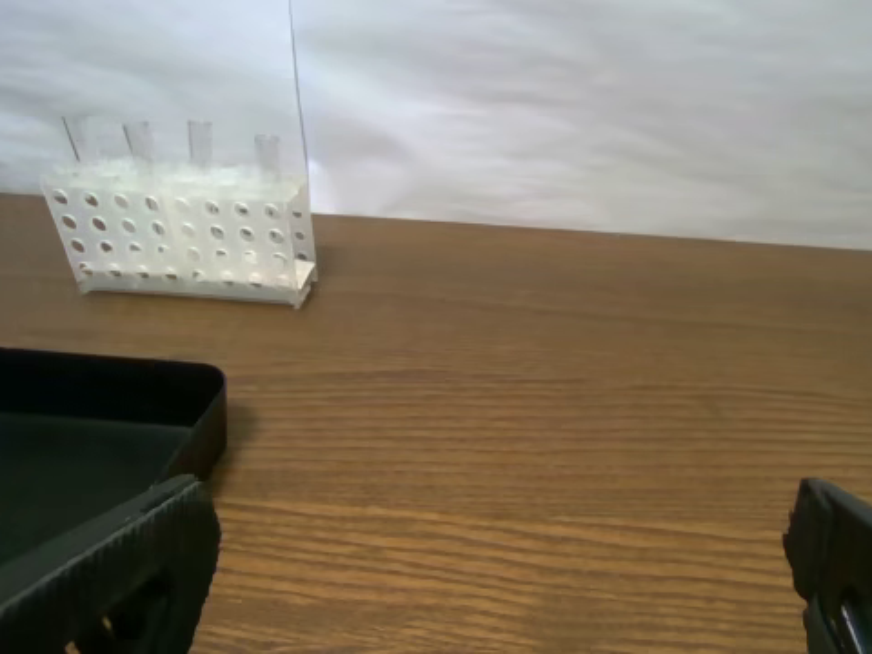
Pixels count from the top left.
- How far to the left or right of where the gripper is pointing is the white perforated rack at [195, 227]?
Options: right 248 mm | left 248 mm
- left 248 mm
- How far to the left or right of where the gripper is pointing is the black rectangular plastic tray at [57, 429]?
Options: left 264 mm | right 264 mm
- left 264 mm
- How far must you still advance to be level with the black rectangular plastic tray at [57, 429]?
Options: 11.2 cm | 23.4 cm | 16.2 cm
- 16.2 cm
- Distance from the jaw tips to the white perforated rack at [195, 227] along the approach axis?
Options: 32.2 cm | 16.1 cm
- 32.2 cm
